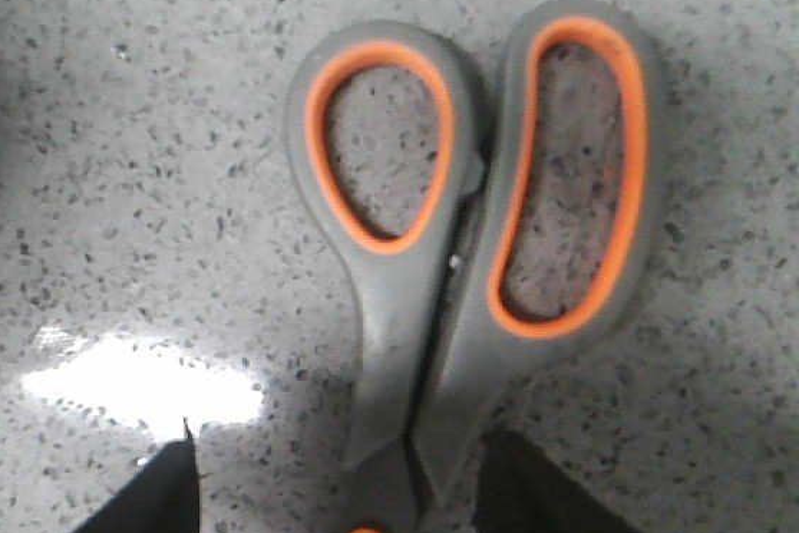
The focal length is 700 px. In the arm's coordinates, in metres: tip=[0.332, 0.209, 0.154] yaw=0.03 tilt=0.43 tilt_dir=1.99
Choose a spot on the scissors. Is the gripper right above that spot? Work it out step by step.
Scissors: pixel (433, 375)
Going straight down, the gripper lands at: (372, 453)
Error right in the image ≈ 0.013 m
Error up in the image ≈ 0.016 m
Image right, in the arm's axes = (cos(yaw), sin(yaw)) = (cos(0.03), sin(0.03)) = (1.000, 0.030)
Image up, in the arm's axes = (-sin(yaw), cos(yaw)) = (-0.030, 1.000)
Move = error right * image right + error up * image up = 0.013 * (1.000, 0.030) + 0.016 * (-0.030, 1.000) = (0.013, 0.016) m
Target = tip + move = (0.332, 0.209) + (0.013, 0.016) = (0.345, 0.225) m
Length of the move = sqrt(0.013^2 + 0.016^2) = 0.021 m
Lined up (within 0.02 m)? 0.021 >= 0.02, so no
